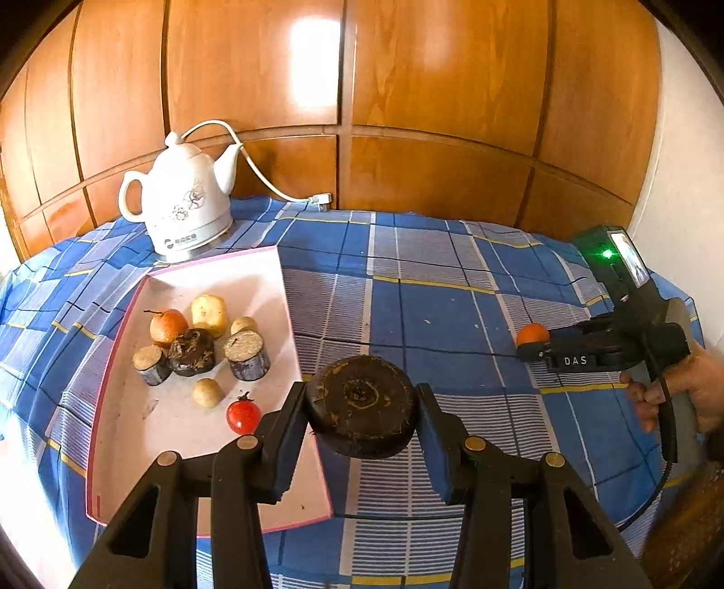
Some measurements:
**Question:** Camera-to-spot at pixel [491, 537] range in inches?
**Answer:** 1.6 inches

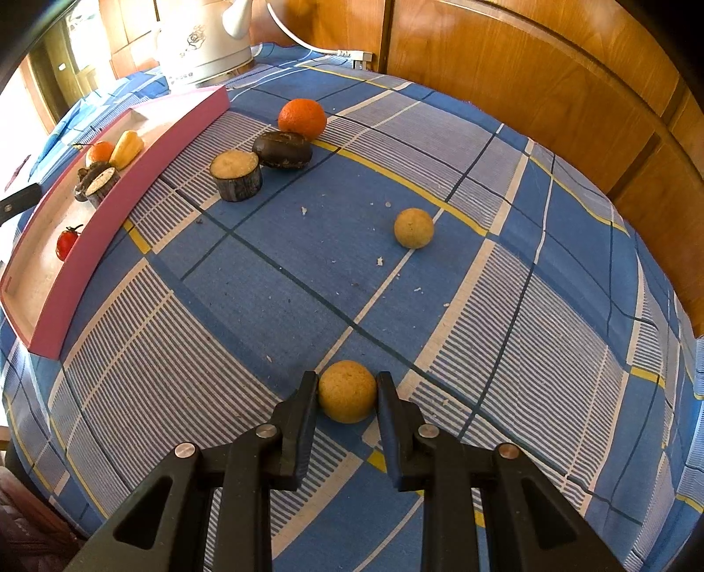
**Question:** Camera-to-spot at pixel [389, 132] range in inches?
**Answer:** 8.1 inches

